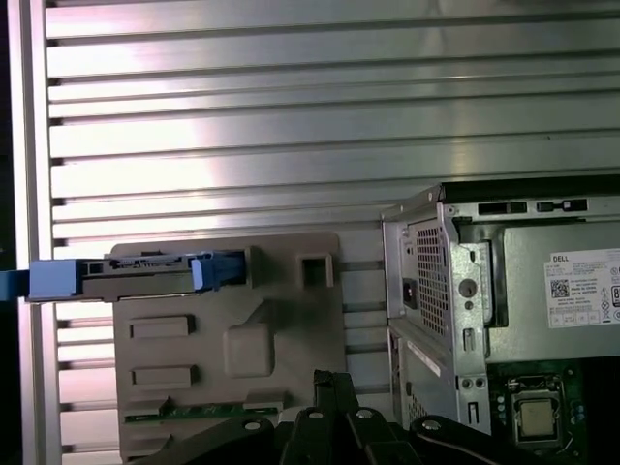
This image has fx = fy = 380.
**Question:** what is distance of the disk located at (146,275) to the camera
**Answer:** Roughly 217mm

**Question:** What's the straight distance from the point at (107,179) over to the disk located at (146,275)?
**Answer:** Roughly 206mm

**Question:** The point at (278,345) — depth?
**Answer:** Roughly 363mm

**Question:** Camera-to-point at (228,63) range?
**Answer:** Roughly 377mm

